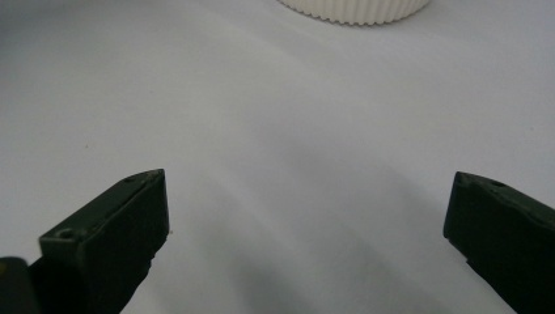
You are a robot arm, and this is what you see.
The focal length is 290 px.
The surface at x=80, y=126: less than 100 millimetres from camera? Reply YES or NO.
NO
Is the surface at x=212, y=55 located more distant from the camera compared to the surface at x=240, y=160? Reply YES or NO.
YES
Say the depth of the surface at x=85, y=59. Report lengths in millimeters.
approximately 213 millimetres
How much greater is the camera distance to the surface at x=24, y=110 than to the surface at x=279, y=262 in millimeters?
approximately 65 millimetres
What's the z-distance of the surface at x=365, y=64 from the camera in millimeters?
approximately 188 millimetres
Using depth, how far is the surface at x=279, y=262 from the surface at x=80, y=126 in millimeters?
approximately 148 millimetres
